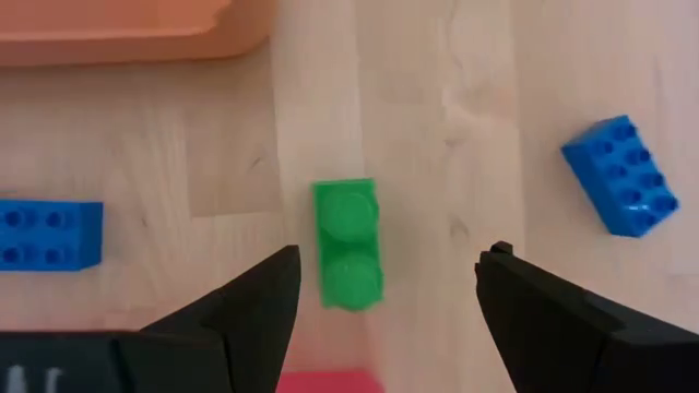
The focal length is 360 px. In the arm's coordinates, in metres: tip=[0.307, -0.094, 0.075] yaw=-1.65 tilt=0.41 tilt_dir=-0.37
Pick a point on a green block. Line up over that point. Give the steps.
Green block: pixel (348, 242)
Spot straight below the gripper: (361, 242)
Offset right in the picture: about -0.006 m
Offset up in the picture: about 0.000 m
Picture right, in the arm's axes = (cos(yaw), sin(yaw)) = (cos(-1.65), sin(-1.65)) = (-0.079, -0.997)
Picture up, in the arm's axes = (-sin(yaw), cos(yaw)) = (0.997, -0.079)
Move = offset right * picture right + offset up * picture up = -0.006 * (-0.079, -0.997) + 0.000 * (0.997, -0.079) = (0.000, 0.006) m
New position = tip + move = (0.307, -0.094) + (0.000, 0.006) = (0.307, -0.088) m
Distance to move = sqrt(0.000^2 + 0.006^2) = 0.006 m
Already lined up (within 0.02 m)? 0.006 < 0.02, so yes
